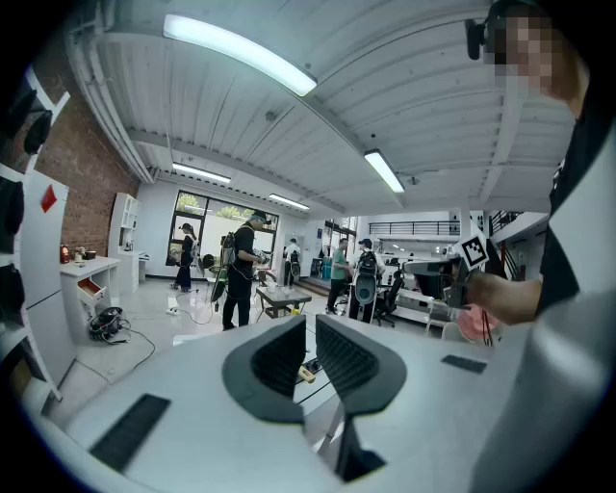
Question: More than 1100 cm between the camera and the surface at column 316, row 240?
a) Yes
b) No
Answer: b

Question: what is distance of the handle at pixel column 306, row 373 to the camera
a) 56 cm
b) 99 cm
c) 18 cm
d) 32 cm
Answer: d

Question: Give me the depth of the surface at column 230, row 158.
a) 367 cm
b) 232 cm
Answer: b

